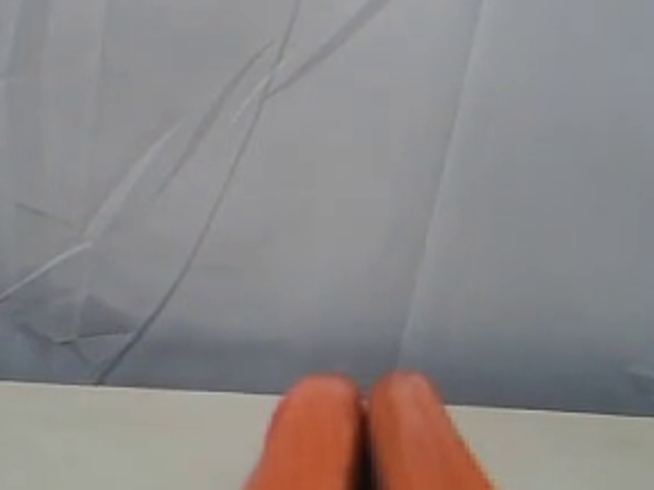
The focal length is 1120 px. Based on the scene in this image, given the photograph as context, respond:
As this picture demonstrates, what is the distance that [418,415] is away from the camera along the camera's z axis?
107 millimetres

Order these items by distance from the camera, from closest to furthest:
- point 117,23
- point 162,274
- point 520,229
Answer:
1. point 117,23
2. point 162,274
3. point 520,229

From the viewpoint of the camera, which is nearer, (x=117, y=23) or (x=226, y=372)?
(x=117, y=23)

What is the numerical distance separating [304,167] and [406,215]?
0.091 m

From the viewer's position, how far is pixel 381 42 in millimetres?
782

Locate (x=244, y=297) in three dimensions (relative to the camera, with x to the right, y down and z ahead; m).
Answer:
(-0.060, 0.038, 0.828)

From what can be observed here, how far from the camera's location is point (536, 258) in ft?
2.901

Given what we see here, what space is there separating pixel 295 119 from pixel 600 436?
33.6 centimetres

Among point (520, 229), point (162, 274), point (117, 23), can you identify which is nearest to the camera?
point (117, 23)

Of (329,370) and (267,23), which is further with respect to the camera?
(329,370)

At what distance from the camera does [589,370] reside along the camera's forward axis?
3.081 ft

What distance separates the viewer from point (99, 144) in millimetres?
755

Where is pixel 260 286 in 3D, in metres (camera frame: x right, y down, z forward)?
(-0.048, 0.030, 0.827)

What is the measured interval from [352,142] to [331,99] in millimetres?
37

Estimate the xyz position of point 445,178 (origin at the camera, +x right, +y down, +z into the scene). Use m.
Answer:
(0.089, -0.050, 0.836)

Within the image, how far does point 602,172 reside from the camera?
87.2 centimetres

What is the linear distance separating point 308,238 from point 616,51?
10.70 inches

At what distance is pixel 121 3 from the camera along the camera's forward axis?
723mm

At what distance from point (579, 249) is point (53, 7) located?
44.5 centimetres

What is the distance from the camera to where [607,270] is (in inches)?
35.73

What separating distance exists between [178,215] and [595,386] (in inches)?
15.38

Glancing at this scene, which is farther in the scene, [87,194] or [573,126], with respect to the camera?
[573,126]

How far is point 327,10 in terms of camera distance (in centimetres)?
76.3
